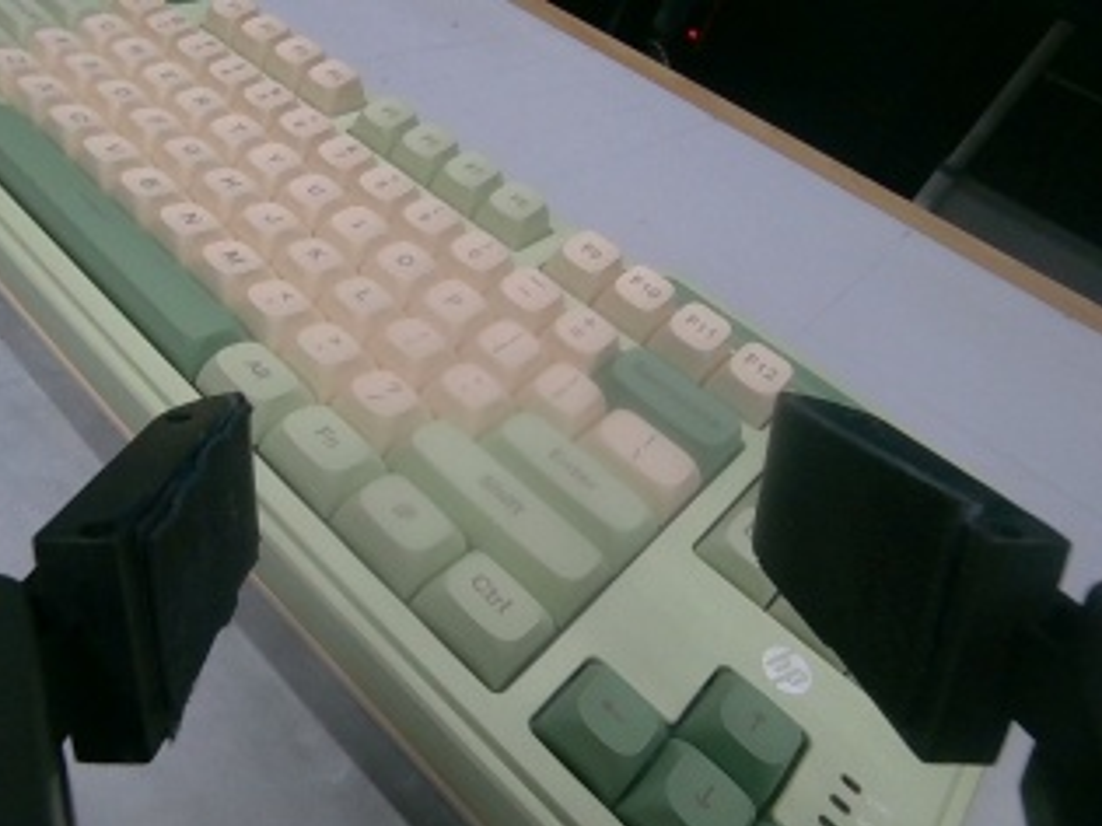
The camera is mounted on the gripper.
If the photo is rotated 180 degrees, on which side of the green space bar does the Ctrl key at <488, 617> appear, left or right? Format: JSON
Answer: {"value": "left"}
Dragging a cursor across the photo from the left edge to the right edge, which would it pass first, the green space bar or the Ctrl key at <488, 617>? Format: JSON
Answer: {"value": "the green space bar"}
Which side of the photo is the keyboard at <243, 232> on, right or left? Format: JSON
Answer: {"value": "left"}
